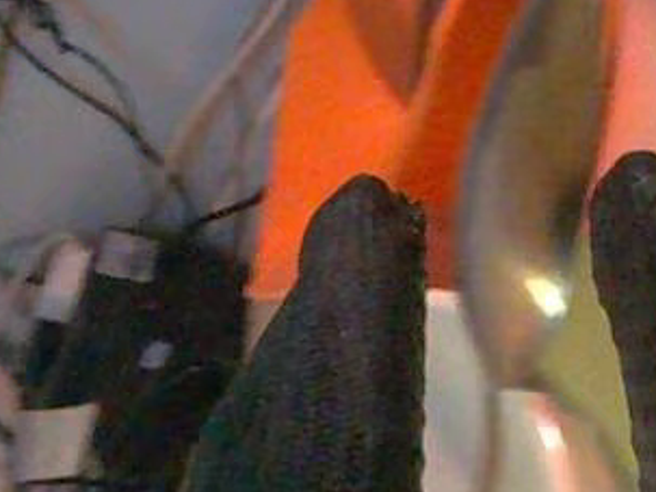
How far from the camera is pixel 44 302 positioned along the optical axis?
59.4cm

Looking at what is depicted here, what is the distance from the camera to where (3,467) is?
700 mm

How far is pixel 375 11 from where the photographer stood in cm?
36.4

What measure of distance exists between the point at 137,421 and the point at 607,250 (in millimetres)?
516

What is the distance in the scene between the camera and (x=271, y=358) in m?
0.076

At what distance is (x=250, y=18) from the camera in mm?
507

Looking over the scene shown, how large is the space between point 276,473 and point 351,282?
0.82 inches

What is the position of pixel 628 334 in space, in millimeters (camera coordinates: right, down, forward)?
(31, 9, 88)

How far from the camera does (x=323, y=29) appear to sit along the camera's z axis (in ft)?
1.253

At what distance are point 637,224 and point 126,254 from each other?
0.529 metres

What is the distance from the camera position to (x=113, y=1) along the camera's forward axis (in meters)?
0.504

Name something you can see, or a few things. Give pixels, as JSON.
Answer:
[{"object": "spoon", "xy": [531, 152]}]

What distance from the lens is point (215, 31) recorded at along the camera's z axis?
51.5cm

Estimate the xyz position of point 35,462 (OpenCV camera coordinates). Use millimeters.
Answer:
(-177, 132, 580)

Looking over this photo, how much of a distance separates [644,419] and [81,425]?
1.781 feet
